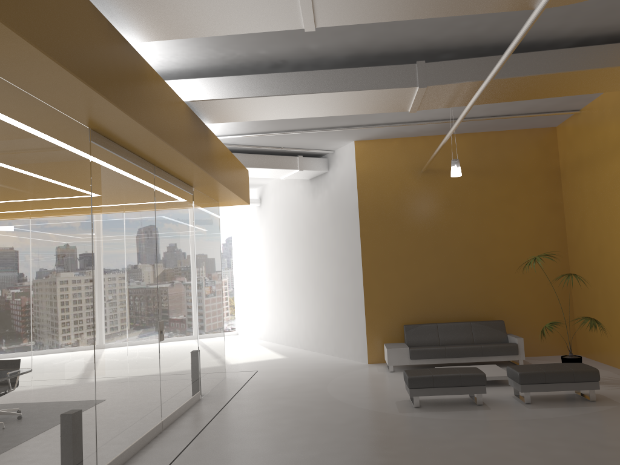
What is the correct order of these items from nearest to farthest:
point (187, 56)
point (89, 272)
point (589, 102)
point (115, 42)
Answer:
point (115, 42)
point (89, 272)
point (187, 56)
point (589, 102)

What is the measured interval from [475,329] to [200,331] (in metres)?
5.15

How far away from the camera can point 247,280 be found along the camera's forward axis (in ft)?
55.4

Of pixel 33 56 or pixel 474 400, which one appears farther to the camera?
pixel 474 400

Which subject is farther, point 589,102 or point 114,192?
point 589,102

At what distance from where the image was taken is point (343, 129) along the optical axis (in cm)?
992

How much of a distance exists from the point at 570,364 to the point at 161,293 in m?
5.47

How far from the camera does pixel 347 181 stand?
11282 mm

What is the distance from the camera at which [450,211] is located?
35.3 ft

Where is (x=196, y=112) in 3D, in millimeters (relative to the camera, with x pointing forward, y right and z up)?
(7214, -1525, 1607)

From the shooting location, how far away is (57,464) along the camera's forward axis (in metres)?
4.20

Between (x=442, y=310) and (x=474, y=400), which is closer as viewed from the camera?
(x=474, y=400)

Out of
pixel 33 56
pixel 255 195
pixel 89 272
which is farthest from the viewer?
pixel 255 195

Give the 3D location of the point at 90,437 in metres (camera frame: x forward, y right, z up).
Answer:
(4.75, -1.94, -1.81)

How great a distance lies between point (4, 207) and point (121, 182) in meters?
2.07

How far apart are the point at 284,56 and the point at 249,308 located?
1128cm

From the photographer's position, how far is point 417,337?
10157mm

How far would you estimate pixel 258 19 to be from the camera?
484cm

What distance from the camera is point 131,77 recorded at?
4887 millimetres

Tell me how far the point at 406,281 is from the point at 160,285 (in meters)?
5.49

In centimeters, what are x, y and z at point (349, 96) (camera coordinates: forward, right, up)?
(681, 50, 173)

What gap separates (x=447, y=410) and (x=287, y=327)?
7.71 metres

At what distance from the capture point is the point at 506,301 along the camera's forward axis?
415 inches
